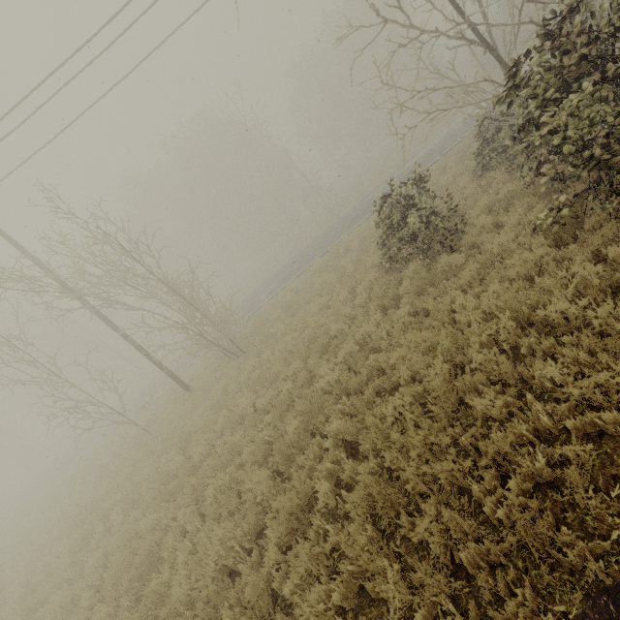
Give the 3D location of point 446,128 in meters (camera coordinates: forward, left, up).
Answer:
(22.66, -9.95, 13.28)

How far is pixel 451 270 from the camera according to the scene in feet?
25.7

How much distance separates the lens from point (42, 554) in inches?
493

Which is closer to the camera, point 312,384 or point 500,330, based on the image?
point 500,330

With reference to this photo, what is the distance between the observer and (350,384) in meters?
6.79

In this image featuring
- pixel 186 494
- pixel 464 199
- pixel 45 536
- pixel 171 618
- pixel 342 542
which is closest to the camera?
pixel 342 542

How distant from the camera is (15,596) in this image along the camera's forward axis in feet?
33.6

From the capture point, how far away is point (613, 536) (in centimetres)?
275

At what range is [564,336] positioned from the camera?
14.6 feet

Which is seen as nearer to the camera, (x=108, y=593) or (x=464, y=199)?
(x=108, y=593)

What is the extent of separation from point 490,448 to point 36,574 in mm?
15714

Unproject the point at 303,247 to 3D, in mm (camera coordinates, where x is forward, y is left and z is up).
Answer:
(25875, 526, 5215)

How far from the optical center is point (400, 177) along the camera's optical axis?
65.8ft

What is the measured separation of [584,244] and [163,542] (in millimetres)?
10801

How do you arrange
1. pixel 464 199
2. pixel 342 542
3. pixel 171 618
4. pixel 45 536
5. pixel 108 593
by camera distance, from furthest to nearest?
pixel 45 536
pixel 464 199
pixel 108 593
pixel 171 618
pixel 342 542

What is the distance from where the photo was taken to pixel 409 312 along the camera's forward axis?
788 cm

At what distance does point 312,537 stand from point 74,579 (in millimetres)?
8906

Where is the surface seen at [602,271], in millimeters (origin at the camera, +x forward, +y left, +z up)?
(4555, -4291, 562)

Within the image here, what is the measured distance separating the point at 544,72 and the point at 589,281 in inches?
150

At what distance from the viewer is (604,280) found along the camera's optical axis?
4766 mm

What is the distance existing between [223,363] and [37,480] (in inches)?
1046

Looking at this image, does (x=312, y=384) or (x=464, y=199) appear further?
(x=464, y=199)

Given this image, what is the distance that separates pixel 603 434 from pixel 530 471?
3.03 feet
